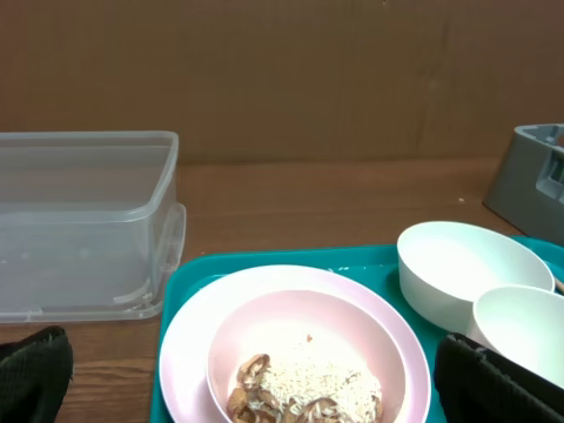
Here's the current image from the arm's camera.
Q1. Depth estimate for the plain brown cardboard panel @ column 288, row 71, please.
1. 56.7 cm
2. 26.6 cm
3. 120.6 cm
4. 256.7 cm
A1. 1

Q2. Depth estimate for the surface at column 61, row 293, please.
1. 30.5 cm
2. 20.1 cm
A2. 1

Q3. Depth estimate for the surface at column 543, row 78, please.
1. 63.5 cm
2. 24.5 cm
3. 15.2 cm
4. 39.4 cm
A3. 1

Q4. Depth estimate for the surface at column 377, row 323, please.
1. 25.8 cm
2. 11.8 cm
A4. 1

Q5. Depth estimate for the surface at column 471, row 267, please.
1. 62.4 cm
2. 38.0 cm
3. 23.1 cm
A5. 2

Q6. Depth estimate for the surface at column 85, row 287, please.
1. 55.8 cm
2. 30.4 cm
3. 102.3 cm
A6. 2

